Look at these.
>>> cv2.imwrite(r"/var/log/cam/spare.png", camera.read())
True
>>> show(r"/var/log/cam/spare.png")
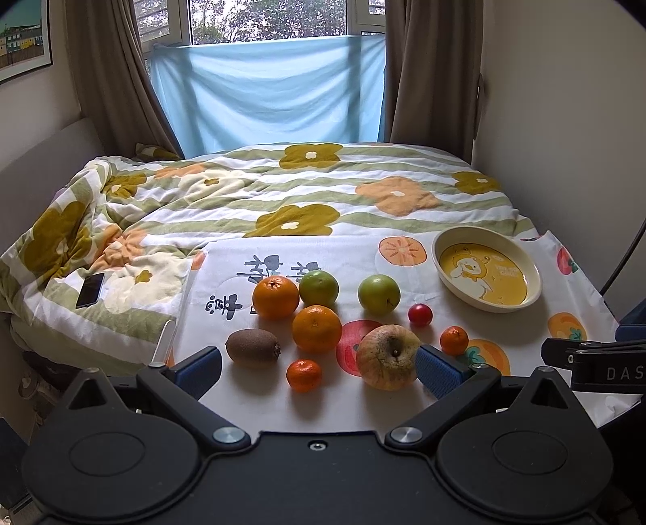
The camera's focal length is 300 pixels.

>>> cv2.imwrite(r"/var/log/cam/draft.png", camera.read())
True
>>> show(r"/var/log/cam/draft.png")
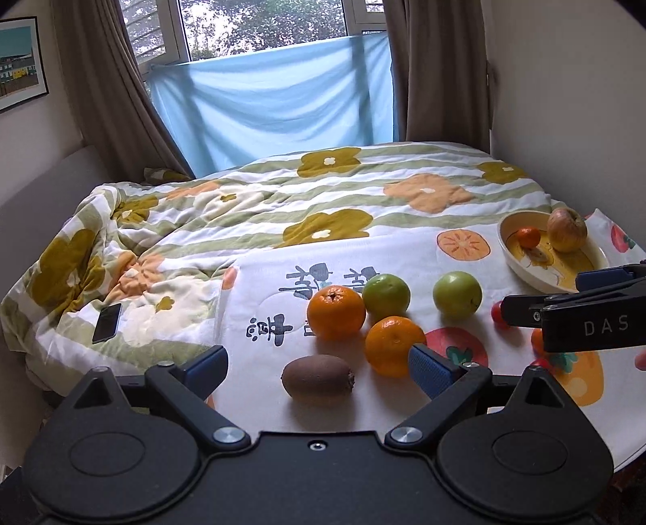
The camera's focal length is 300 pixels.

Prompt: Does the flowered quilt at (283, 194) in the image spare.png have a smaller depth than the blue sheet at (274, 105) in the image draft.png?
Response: Yep

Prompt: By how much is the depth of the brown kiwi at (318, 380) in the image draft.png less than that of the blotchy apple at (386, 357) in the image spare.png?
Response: 3.7 cm

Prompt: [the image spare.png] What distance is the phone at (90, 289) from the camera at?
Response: ~68.7 cm

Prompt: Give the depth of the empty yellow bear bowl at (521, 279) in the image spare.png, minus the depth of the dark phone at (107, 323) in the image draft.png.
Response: -22.4 cm

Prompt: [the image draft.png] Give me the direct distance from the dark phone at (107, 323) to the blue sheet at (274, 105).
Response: ~131.2 cm

